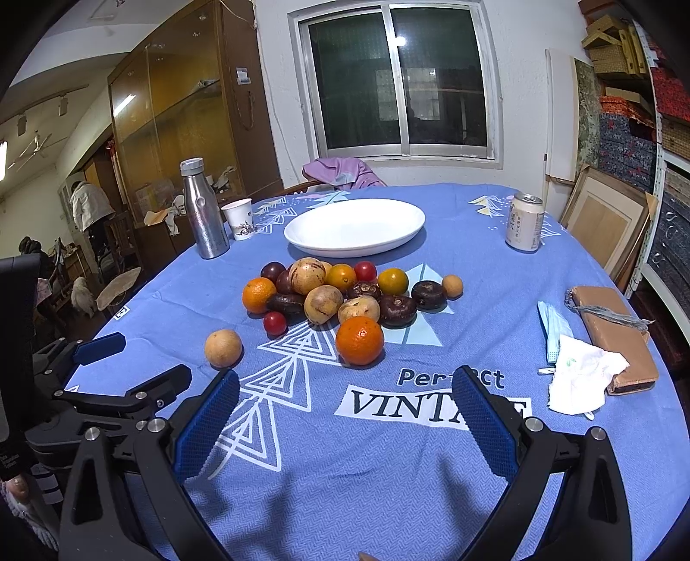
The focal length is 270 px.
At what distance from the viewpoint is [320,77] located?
129.9 centimetres

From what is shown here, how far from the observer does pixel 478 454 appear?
0.498 ft

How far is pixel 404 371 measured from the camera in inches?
9.38

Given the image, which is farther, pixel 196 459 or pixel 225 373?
pixel 225 373

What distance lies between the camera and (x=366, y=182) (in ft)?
3.914

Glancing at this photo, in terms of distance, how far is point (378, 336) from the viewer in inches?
9.31

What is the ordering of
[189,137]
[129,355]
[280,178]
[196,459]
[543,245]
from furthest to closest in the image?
[280,178], [189,137], [543,245], [129,355], [196,459]

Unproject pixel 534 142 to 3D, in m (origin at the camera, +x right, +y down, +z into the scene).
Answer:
(1.086, -0.879, 1.063)

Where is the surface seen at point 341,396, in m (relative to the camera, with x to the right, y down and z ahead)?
(-0.004, 0.090, 0.223)

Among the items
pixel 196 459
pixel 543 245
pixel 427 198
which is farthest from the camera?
pixel 427 198

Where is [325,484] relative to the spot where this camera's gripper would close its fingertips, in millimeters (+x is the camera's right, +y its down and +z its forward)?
(-16, 98, 24)

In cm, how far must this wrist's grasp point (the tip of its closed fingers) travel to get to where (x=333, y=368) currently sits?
12.9

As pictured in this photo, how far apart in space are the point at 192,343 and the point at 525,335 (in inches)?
15.73

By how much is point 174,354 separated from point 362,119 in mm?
1686

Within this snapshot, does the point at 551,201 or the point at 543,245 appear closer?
the point at 543,245

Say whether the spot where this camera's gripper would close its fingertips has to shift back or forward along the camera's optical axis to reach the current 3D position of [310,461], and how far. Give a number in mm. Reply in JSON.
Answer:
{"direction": "forward", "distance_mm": 41}

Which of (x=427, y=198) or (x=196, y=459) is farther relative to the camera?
(x=427, y=198)

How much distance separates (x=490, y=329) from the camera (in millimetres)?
258

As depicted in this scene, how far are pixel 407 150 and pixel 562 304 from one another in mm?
1491

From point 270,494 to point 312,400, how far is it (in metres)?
0.093

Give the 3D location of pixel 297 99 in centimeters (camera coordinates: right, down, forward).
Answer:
(-30.3, -119.5, 129.1)

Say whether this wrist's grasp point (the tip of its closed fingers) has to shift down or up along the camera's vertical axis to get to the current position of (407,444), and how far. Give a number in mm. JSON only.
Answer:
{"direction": "down", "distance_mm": 74}

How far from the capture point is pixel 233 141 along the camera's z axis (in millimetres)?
1124

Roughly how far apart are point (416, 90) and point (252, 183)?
1131mm

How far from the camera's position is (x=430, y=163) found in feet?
4.489

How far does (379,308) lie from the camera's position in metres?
0.284

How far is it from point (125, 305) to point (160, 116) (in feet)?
5.072
